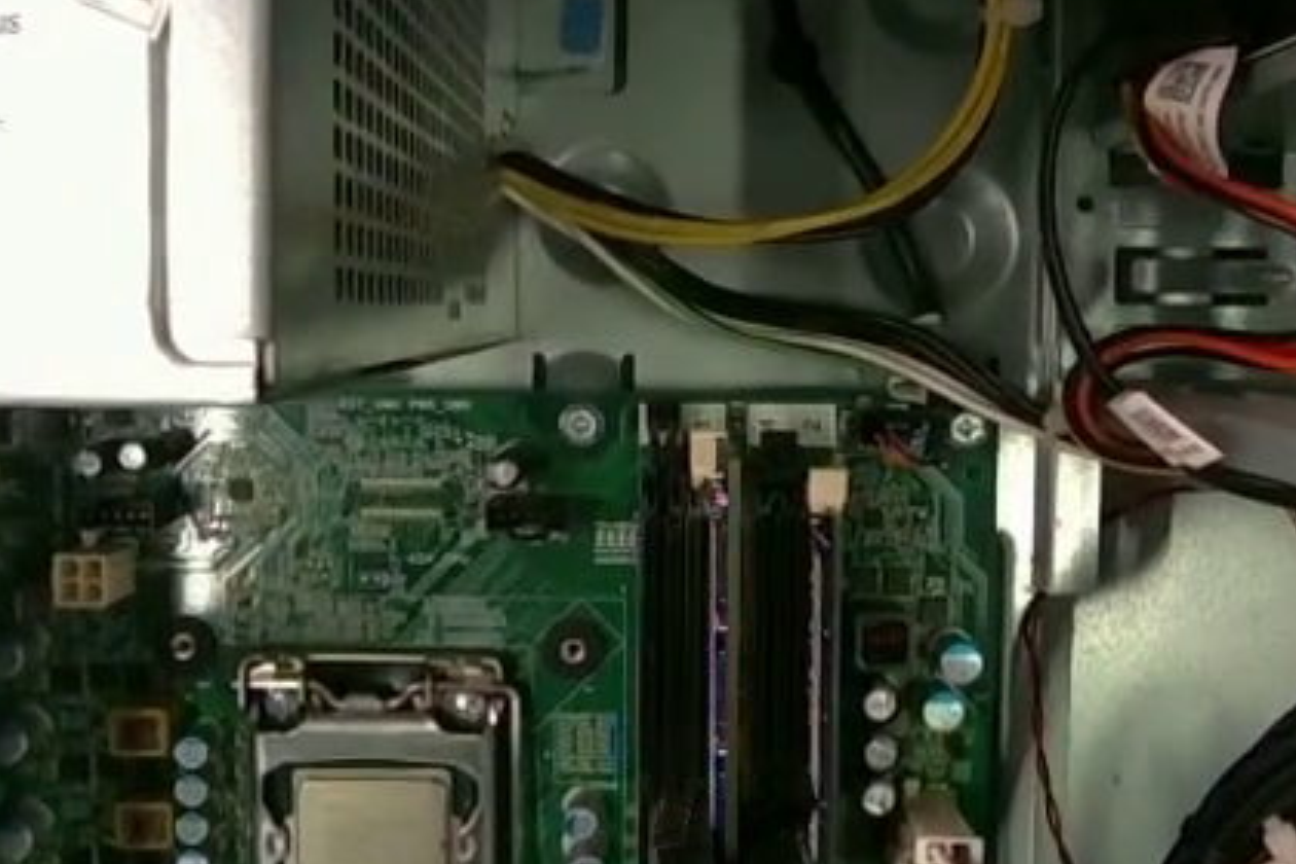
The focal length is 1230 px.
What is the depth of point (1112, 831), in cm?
24.9
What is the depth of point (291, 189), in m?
0.094
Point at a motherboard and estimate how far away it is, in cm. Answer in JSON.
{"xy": [165, 711], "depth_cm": 23.1}
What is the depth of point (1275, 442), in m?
0.150
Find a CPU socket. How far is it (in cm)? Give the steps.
Location: (390, 754)
Edge pixels: (261, 823), (508, 809)
Apparent span = sqrt((508 - 261)**2 + (823 - 809)**2) = 247 px
Real span ~ 4.6 cm
Distance from the camera = focal length * real span / apparent span = 1230 * 4.6 / 247 = 22.9 cm
